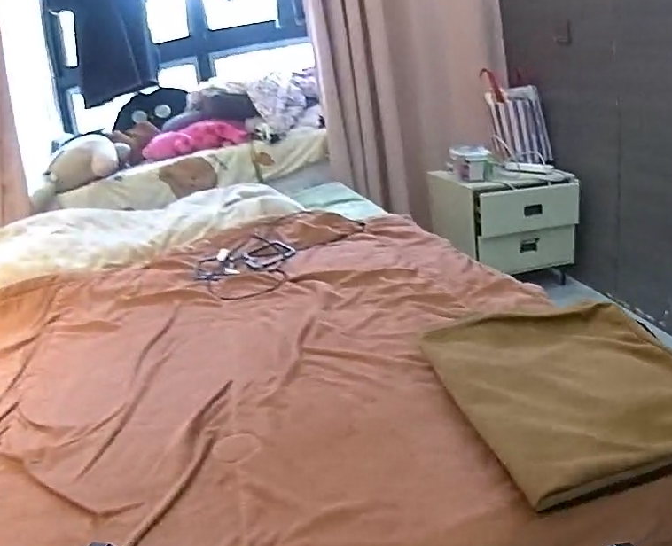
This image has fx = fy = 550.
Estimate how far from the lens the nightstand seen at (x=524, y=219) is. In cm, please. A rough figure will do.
It's about 210 cm away.
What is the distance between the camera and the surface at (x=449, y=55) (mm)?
Its depth is about 2306 mm.
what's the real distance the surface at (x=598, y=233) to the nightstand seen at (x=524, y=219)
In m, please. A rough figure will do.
Roughly 0.30 m.
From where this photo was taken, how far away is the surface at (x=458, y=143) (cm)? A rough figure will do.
240 cm, roughly.
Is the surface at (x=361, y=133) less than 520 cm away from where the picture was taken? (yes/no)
Yes.
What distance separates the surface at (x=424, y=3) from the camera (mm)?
Roughly 2212 mm.
